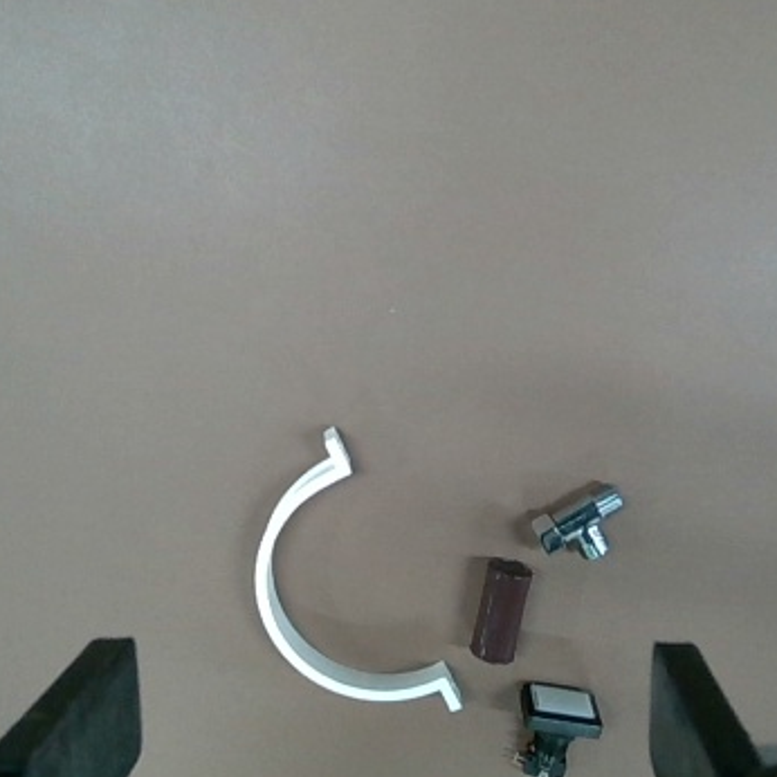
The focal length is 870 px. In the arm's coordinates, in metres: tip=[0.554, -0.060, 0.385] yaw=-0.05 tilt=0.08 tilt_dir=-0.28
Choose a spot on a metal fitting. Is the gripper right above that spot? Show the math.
Metal fitting: pixel (580, 519)
Where the gripper would land: (388, 396)
Error right in the picture ~ 0.120 m
Error up in the picture ~ -0.080 m
Picture right, in the arm's axes = (cos(yaw), sin(yaw)) = (cos(-0.05), sin(-0.05)) = (0.999, -0.050)
Picture up, in the arm's axes = (-sin(yaw), cos(yaw)) = (0.050, 0.999)
Move = error right * picture right + error up * picture up = 0.120 * (0.999, -0.050) + (-0.080) * (0.050, 0.999) = (0.116, -0.086) m
Target = tip + move = (0.554, -0.060) + (0.116, -0.086) = (0.670, -0.146) m
Distance to move = sqrt(0.116**2 + (-0.086)**2) = 0.144 m
Lined up (within 0.02 m)? 0.144 >= 0.02, so no
